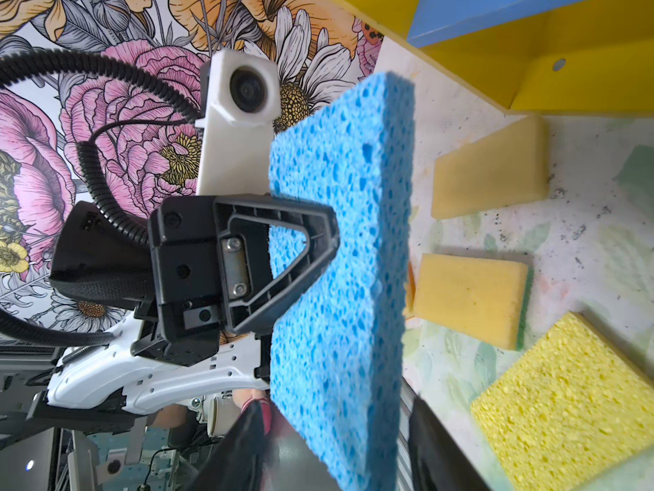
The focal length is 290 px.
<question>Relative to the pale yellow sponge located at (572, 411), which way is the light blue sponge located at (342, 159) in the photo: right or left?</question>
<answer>left</answer>
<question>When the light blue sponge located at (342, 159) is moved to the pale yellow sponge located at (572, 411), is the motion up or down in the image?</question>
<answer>down</answer>
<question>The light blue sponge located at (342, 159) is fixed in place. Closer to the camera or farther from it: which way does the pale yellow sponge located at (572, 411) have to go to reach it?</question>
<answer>closer</answer>
